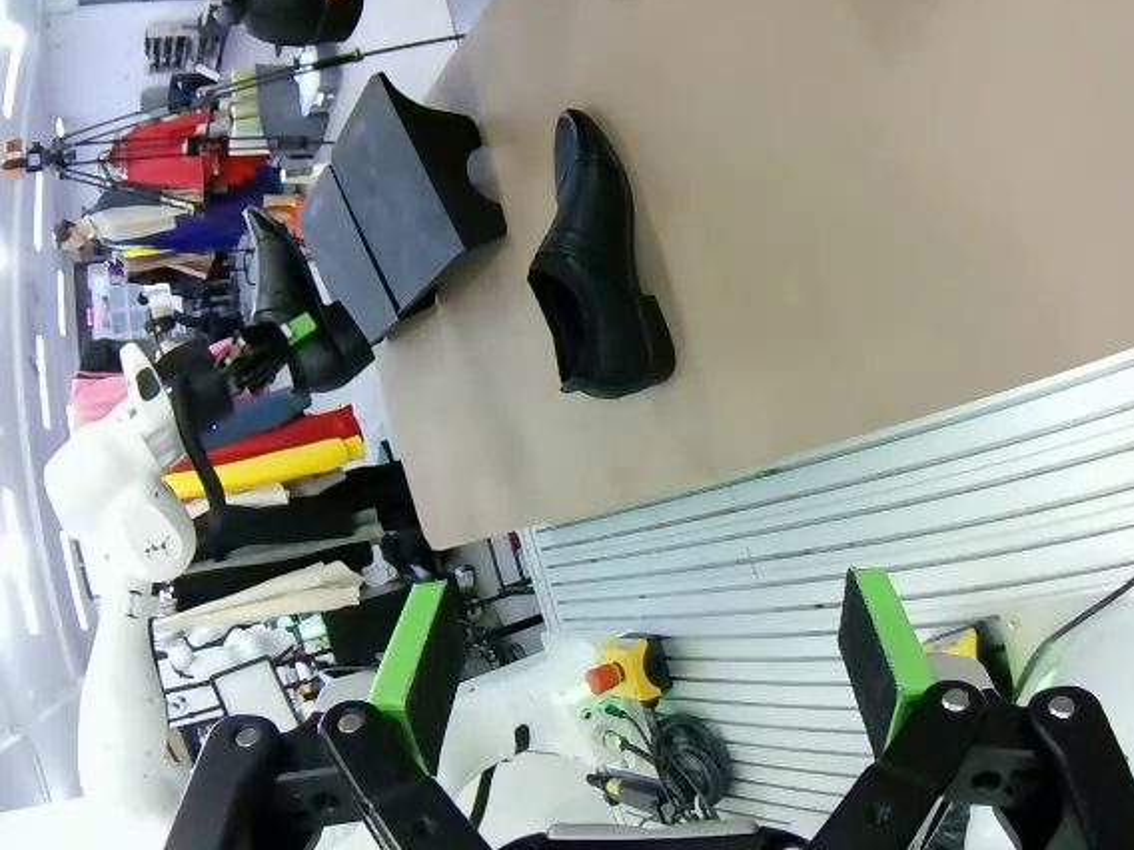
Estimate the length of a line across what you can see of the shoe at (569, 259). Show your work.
Real size ≈ 9.5 cm
Edge pixels: (530, 271), (634, 242)
Size in pixels = √((634 - 530)² + (271 - 242)²) = 108 px
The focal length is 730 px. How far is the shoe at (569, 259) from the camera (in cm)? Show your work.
Distance from the camera = focal length × real size / size in pixels = 730 × 9.5 / 108 = 64.2 cm
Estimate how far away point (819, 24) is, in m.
0.459
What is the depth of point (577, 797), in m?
1.157
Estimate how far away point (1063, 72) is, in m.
0.341
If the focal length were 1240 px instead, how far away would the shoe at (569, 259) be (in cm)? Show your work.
Distance from the camera = focal length × real size / size in pixels = 1240 × 9.5 / 108 = 109.1 cm
